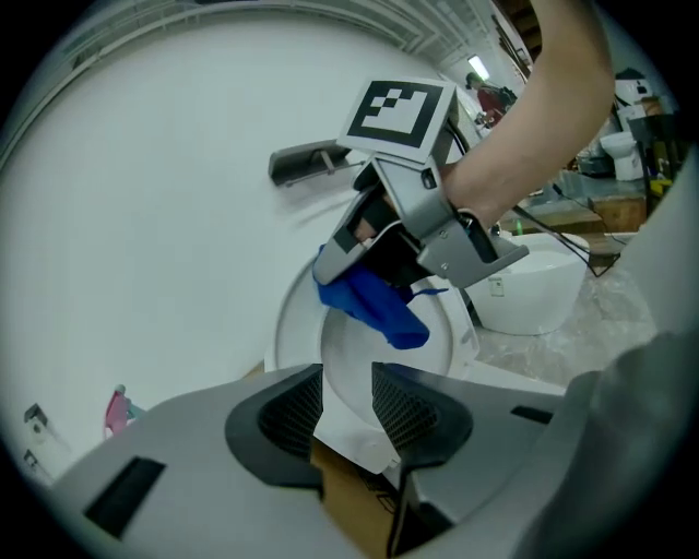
Camera-wise, pixel column 418, row 290 or pixel column 248, row 257, which is closer?
pixel column 418, row 290
Does pixel column 441, row 161 lie beyond 50 millimetres of the camera? (yes/no)
yes
What's the distance to pixel column 490, row 199 from the camera position in millimeters? Just the number.
106
